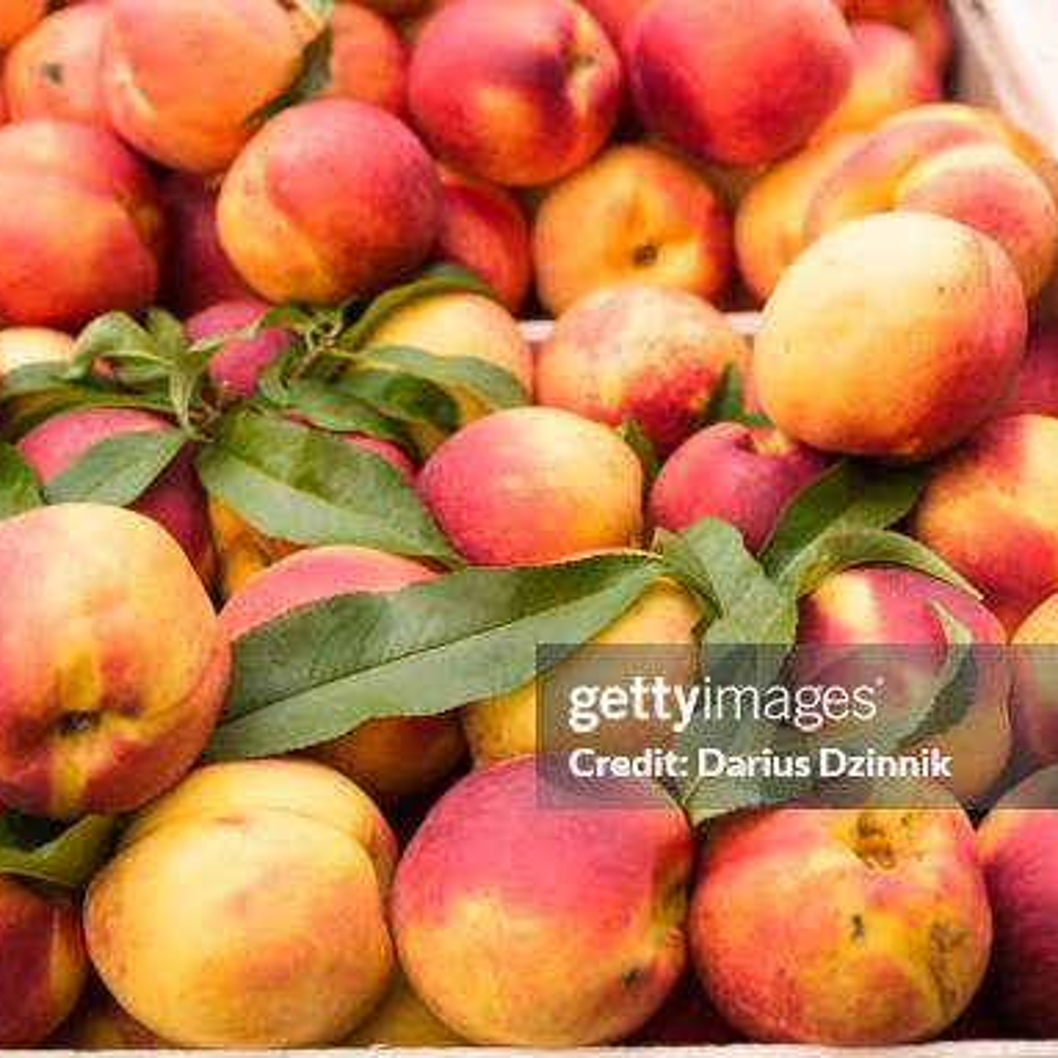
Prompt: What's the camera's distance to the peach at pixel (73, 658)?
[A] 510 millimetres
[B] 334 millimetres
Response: [A]

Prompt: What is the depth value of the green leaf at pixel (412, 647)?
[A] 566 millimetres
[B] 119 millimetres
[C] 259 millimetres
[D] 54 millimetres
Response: [A]

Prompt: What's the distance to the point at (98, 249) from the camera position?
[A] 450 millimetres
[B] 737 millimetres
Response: [B]

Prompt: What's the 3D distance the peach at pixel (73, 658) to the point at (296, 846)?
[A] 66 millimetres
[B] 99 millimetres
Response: [A]

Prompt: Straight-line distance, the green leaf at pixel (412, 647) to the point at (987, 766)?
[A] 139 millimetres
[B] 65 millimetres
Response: [A]

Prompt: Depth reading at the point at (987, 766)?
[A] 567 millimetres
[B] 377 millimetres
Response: [A]

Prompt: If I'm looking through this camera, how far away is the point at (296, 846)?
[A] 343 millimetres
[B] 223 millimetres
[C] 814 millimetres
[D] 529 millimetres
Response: [D]

